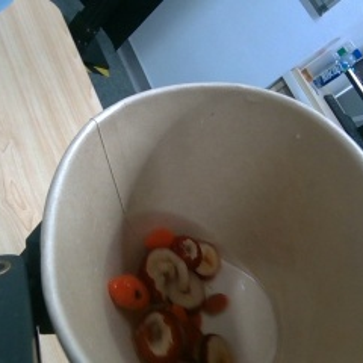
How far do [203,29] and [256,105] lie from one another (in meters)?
1.614

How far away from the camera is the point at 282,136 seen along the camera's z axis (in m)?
0.094

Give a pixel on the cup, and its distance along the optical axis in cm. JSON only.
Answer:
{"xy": [232, 220], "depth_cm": 13.2}

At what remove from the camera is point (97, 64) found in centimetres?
163.5

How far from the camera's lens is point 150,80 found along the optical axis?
5.833 ft

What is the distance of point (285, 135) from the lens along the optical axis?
93mm

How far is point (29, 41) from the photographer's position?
1.602 feet

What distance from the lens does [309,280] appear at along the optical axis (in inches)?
3.82

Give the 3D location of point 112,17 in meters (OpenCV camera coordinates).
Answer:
(-0.320, -0.764, 1.515)

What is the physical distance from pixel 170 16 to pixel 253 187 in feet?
5.730

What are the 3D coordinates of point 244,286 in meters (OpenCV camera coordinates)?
(0.026, 0.044, 0.138)

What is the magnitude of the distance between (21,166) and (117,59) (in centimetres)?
157.9

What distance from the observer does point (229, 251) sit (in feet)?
0.477

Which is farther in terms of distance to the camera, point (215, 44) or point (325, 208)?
point (215, 44)

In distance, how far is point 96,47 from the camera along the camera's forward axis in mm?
1684

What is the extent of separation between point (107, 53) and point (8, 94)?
1490mm

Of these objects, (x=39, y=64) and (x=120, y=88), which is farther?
(x=120, y=88)

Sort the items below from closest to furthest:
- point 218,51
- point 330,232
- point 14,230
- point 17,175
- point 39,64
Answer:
1. point 330,232
2. point 14,230
3. point 17,175
4. point 39,64
5. point 218,51
